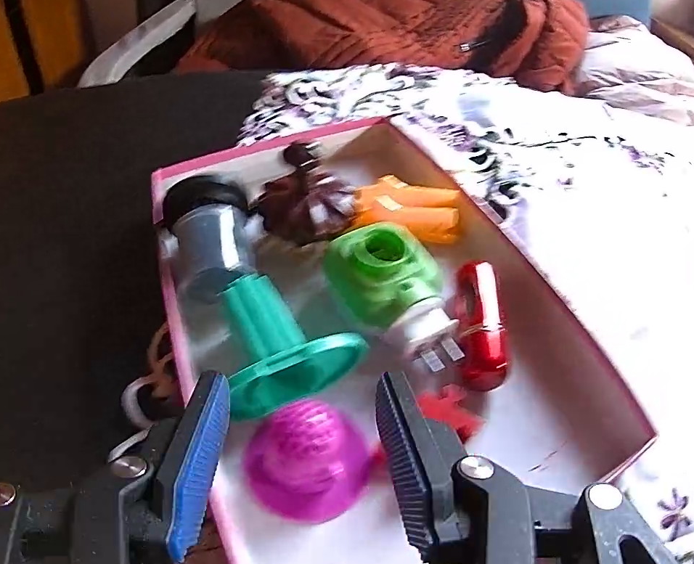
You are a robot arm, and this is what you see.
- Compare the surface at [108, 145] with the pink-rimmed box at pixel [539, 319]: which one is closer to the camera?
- The pink-rimmed box at pixel [539, 319]
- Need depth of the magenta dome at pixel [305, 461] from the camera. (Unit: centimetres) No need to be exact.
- Approx. 16 cm
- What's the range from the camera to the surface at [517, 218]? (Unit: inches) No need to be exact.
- Approx. 12 in
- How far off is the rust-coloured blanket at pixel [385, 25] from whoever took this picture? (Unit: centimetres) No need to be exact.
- Approx. 68 cm
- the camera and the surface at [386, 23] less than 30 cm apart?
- Nope
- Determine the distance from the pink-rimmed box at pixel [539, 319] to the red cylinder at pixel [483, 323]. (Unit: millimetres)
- Approx. 46 mm
